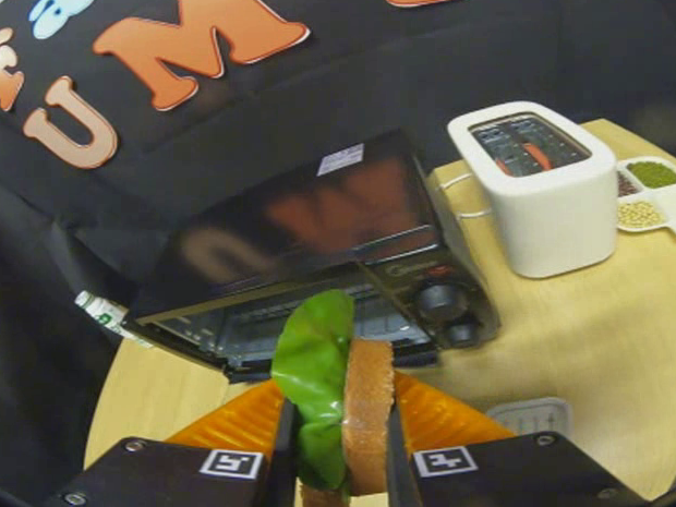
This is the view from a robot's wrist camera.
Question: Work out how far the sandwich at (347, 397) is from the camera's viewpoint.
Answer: 0.100 m.

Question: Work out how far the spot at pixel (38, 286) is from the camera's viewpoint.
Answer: 0.874 m.

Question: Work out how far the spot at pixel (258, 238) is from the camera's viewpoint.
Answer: 0.310 m.

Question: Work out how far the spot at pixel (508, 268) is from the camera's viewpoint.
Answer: 0.366 m.

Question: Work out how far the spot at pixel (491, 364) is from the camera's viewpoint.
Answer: 0.298 m.

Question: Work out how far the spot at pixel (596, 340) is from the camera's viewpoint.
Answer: 0.249 m.

